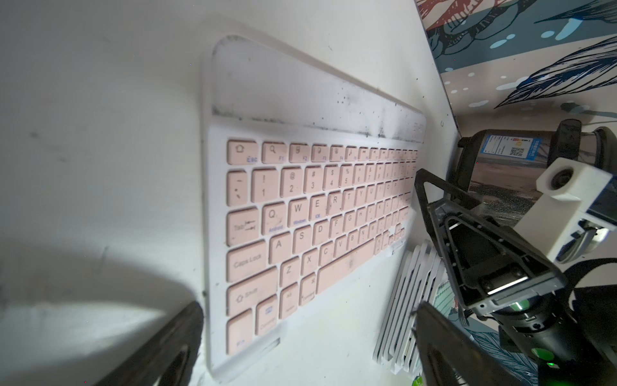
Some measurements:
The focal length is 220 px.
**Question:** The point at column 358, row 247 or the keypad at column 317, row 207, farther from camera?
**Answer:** The point at column 358, row 247

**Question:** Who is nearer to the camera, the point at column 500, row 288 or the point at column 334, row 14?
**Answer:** The point at column 334, row 14

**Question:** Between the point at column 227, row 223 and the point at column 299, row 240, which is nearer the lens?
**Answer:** The point at column 227, row 223

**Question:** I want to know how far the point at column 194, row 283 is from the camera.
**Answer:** 9.3 cm

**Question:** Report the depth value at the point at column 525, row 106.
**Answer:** 36.7 cm

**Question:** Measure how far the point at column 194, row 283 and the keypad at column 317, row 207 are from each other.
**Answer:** 7.6 cm

